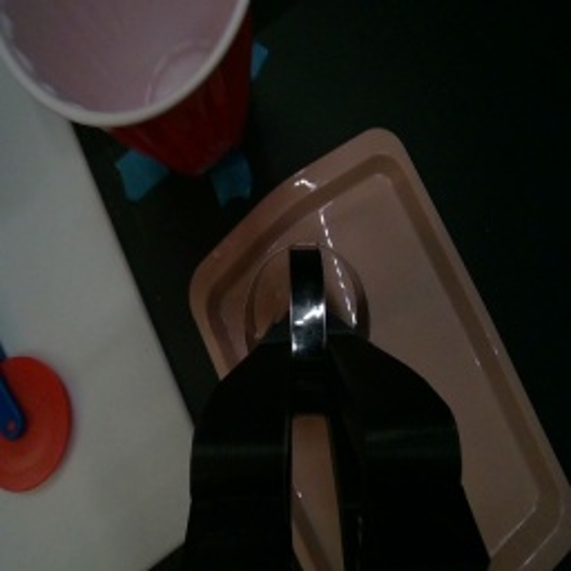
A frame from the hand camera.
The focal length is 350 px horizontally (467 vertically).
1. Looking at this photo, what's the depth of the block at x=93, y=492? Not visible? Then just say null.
null
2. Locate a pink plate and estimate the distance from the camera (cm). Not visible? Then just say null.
x=424, y=335, 22 cm
